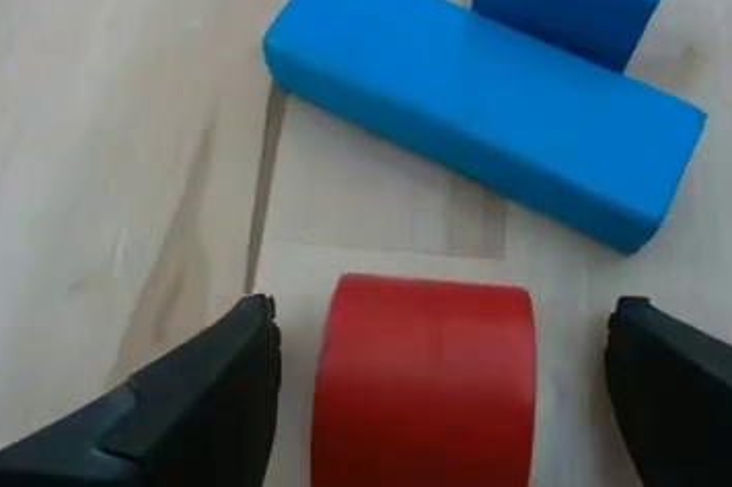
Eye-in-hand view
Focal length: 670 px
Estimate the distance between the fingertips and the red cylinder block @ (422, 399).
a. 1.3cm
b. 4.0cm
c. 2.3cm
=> c. 2.3cm
